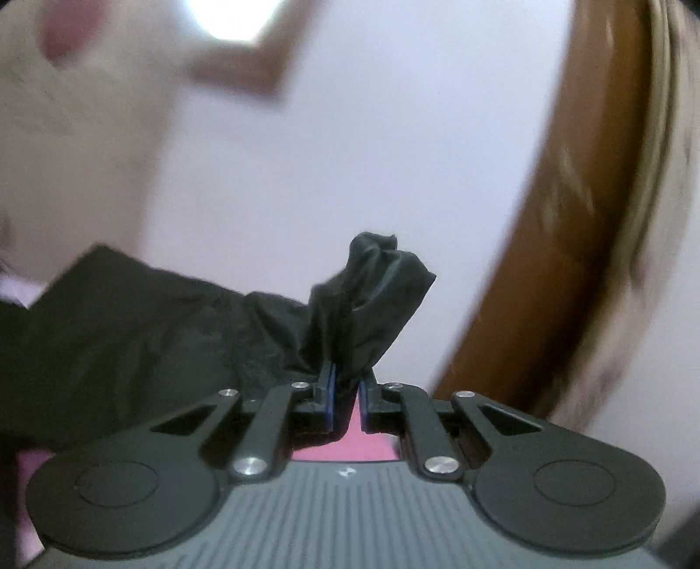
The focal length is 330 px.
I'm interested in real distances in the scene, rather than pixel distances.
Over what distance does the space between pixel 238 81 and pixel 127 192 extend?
0.193m

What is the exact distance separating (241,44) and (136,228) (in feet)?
0.882

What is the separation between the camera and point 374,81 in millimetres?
385

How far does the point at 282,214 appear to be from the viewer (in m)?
0.431

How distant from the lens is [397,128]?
1.416ft

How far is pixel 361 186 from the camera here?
45.5cm

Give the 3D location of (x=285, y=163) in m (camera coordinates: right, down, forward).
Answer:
(-0.084, -0.175, 0.400)

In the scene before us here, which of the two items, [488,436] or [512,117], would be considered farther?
[512,117]

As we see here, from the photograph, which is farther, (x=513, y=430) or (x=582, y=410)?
(x=582, y=410)

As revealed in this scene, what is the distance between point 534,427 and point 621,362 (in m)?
1.222

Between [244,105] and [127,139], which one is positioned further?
[244,105]

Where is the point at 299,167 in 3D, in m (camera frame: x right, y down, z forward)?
(-0.066, -0.172, 0.410)

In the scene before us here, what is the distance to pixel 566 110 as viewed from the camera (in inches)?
20.29

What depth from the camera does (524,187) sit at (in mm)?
573

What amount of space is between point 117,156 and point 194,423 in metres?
0.377

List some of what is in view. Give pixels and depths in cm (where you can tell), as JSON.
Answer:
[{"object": "white wall", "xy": [350, 153], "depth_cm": 42.5}, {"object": "black garment", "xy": [371, 289]}]

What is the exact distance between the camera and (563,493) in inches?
1.63

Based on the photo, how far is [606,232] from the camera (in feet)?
2.434
